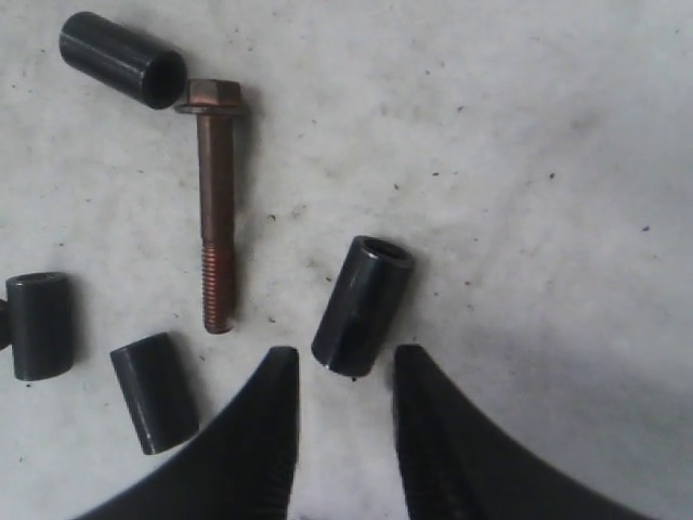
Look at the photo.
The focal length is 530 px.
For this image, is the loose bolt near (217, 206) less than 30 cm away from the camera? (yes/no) Yes.
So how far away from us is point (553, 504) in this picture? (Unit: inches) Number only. 2.5
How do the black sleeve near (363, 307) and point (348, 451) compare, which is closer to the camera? black sleeve near (363, 307)
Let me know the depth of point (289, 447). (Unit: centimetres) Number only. 10.1
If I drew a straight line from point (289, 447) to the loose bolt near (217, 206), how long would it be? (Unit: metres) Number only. 0.074
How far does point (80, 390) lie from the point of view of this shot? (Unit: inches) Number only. 7.5
